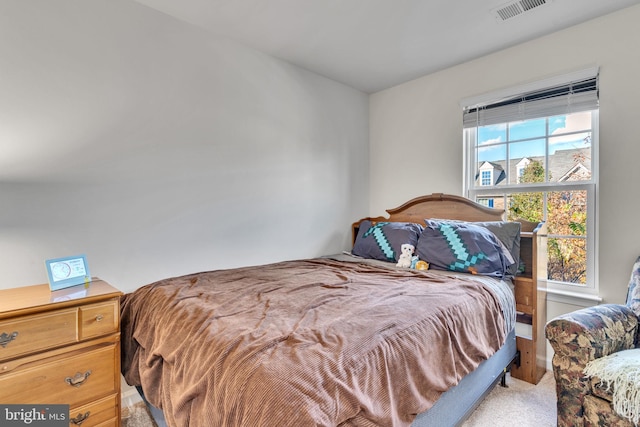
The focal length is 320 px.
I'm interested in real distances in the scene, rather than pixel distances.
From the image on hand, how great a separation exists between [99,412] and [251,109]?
212 centimetres

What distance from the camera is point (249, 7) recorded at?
2.01m

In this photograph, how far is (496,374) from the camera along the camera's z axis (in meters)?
1.78

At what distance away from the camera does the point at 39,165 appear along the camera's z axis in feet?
5.52

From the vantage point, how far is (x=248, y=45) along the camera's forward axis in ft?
8.18

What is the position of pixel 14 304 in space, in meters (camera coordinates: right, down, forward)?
(-1.25, 0.37, 1.29)

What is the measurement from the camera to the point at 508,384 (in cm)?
205

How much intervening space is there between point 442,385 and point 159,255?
1.80 meters

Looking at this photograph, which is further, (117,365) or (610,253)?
(610,253)

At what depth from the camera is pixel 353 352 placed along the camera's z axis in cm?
98

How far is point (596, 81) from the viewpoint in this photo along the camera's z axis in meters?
2.14

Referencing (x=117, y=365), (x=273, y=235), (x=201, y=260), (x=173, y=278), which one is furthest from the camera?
(x=273, y=235)

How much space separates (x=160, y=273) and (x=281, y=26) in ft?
6.21

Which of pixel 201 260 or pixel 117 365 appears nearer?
pixel 117 365

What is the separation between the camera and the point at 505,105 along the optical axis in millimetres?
2559

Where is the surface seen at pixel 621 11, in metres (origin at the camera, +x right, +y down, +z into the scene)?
(1.95, -1.31, 2.04)

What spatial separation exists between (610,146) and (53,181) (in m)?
3.41

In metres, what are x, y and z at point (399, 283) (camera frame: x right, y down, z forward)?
(0.46, 0.40, 1.81)

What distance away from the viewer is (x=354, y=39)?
2393 millimetres

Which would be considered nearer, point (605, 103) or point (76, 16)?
point (76, 16)

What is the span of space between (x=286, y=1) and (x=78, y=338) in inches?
83.9

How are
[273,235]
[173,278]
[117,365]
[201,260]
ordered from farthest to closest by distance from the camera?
1. [273,235]
2. [201,260]
3. [173,278]
4. [117,365]

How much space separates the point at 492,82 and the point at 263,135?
1956mm
